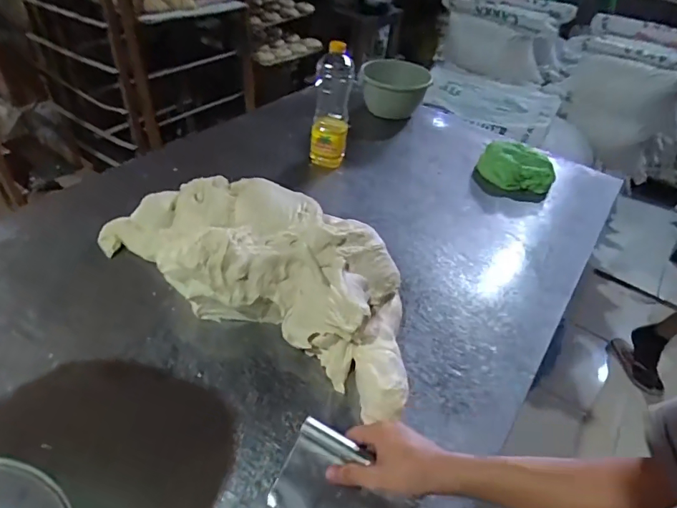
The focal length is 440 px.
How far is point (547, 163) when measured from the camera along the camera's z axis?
1017 millimetres

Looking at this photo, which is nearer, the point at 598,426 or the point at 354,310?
the point at 354,310

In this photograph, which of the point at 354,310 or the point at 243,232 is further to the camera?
the point at 243,232

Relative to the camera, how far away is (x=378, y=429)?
488mm

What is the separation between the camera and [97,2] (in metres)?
1.425

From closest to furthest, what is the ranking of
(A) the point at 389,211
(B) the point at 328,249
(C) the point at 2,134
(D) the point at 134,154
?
1. (B) the point at 328,249
2. (A) the point at 389,211
3. (D) the point at 134,154
4. (C) the point at 2,134

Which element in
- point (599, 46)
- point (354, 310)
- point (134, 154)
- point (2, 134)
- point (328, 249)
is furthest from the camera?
point (2, 134)

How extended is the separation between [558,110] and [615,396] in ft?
3.552

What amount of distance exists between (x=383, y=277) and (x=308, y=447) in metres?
0.271

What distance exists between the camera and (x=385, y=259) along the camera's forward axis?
0.678m

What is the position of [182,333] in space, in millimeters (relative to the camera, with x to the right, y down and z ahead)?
(-234, 118, 655)

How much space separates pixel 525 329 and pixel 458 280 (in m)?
0.135

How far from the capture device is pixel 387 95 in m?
1.208

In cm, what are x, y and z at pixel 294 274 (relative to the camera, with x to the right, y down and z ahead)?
(-6.5, 3.0, 64.3)

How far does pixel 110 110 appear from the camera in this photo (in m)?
1.848

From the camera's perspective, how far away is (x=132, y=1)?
1.602 metres

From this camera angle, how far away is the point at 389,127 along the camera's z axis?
1214 millimetres

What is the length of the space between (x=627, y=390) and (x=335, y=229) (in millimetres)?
1587

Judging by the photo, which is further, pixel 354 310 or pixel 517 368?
pixel 517 368

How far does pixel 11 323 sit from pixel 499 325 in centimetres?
74.9

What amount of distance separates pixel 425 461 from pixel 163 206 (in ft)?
1.918

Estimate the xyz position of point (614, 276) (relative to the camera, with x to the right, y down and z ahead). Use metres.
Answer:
(1.413, 0.115, 2.245)

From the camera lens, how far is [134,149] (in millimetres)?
1927
